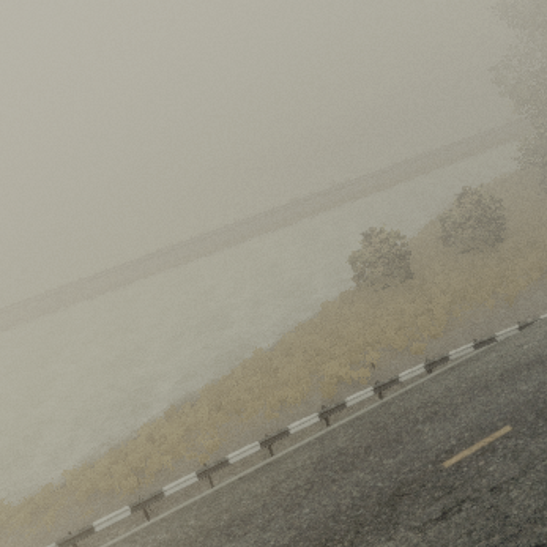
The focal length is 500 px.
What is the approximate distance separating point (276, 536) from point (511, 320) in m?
12.0

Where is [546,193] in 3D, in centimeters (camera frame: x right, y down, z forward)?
(1638, -491, 3031)

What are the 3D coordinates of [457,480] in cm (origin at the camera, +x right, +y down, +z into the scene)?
(456, 507, 1297)

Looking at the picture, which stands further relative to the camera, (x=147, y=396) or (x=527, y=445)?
(x=147, y=396)

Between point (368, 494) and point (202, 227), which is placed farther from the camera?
point (202, 227)

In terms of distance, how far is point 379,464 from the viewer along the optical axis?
14246mm

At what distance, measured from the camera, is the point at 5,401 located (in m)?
28.0

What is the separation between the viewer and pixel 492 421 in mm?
14457

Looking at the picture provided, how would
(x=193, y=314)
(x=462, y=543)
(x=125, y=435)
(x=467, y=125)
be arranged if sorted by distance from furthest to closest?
(x=467, y=125), (x=193, y=314), (x=125, y=435), (x=462, y=543)

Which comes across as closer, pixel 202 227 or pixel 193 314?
pixel 193 314

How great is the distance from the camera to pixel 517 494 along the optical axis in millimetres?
12140

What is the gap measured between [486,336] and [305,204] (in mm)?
30159

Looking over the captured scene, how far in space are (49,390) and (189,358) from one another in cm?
828

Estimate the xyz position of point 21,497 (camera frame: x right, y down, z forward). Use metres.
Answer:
(-9.15, 8.04, 18.77)

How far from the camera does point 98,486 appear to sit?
682 inches

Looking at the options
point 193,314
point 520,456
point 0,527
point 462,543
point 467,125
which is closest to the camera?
point 462,543

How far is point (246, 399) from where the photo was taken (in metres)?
19.6

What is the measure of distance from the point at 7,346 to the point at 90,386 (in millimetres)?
15480
